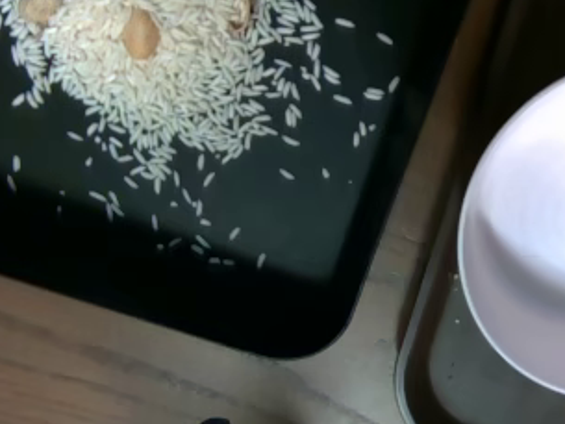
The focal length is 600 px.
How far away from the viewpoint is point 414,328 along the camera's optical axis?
0.245 m

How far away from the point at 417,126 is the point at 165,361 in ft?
0.485

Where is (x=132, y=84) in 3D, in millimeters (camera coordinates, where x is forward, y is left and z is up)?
(243, 54, 47)

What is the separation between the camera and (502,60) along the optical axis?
0.216 m

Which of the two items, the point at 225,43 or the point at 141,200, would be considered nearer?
the point at 225,43

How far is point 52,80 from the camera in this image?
0.813 ft

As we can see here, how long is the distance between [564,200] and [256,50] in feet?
0.430

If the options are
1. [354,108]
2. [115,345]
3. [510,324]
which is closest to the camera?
[510,324]

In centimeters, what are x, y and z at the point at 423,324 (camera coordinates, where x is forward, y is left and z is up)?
(24.8, -5.9, -4.8)

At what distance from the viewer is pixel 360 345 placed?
258mm

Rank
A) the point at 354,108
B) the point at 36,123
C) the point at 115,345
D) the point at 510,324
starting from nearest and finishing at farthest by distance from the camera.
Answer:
1. the point at 510,324
2. the point at 354,108
3. the point at 36,123
4. the point at 115,345

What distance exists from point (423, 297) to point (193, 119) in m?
0.114

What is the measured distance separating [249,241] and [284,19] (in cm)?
8.7

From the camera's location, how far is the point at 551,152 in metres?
0.214

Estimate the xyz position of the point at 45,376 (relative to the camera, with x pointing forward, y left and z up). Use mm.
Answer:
(283, 100, -72)

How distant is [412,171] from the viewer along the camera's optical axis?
23.6 cm

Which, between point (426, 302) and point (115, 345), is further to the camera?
point (115, 345)

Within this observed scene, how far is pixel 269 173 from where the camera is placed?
24.3 centimetres

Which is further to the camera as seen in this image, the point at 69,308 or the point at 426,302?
the point at 69,308

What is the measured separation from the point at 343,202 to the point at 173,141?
0.228 ft

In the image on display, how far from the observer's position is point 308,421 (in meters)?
0.271

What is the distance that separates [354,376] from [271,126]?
113 mm

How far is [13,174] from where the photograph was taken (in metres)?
0.260
